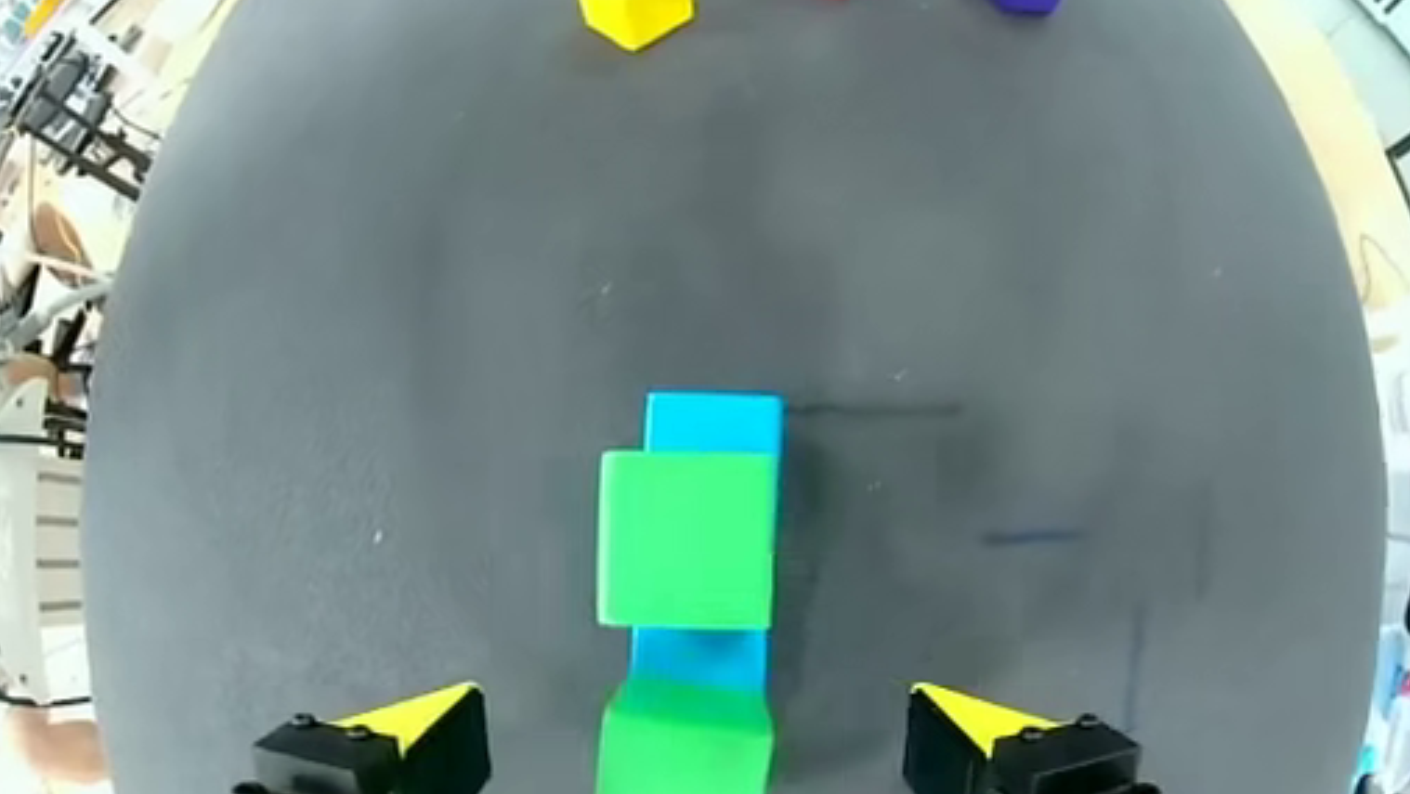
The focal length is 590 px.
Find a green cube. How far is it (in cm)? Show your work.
Position in the image: (684, 514)
Endpoints: (601, 538), (774, 543)
Size in pixels = √((774 - 601)² + (543 - 538)²) = 173 px
True size ≈ 2.9 cm
Depth = focal length × true size / size in pixels = 590 × 2.9 / 173 = 9.9 cm
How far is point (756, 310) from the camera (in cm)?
16.1
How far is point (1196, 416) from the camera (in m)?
0.154
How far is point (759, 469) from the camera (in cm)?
10.0
